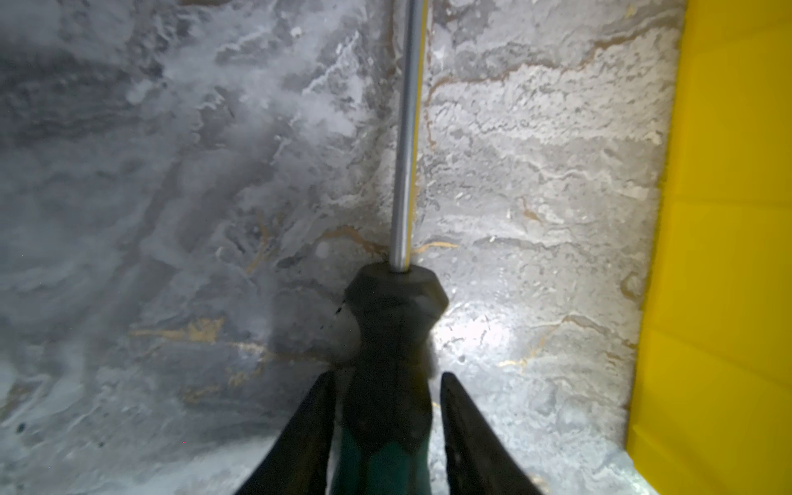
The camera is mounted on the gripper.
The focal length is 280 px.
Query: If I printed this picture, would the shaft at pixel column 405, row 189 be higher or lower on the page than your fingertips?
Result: higher
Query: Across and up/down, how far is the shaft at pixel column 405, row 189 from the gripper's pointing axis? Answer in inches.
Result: 0.2 in right, then 2.5 in up
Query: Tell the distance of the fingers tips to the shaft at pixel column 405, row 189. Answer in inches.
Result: approx. 2.6 in
